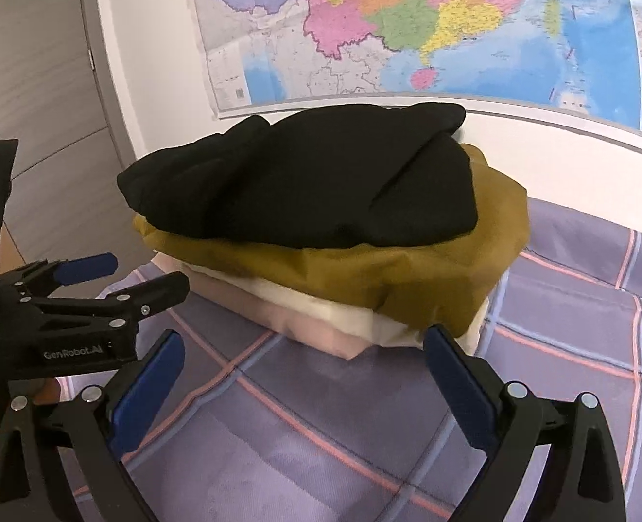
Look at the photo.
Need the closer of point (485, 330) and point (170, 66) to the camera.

Point (485, 330).

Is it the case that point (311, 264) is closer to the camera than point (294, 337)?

Yes.

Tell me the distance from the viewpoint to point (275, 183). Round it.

About 20 centimeters.

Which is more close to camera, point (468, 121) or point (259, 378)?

Point (259, 378).

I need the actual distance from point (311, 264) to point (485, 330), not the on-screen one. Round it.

About 16 centimeters.

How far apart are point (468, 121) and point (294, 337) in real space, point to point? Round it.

About 32 centimeters.

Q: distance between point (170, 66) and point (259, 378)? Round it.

About 85 centimeters.

